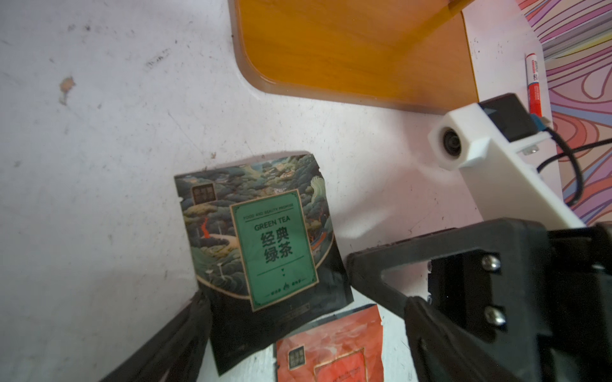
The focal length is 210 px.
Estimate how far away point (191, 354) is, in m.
0.081
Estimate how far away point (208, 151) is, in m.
0.105
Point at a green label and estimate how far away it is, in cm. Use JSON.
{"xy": [268, 219], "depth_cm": 11.2}
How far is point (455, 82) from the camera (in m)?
0.235
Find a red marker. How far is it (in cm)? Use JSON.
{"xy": [530, 60], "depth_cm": 44.0}
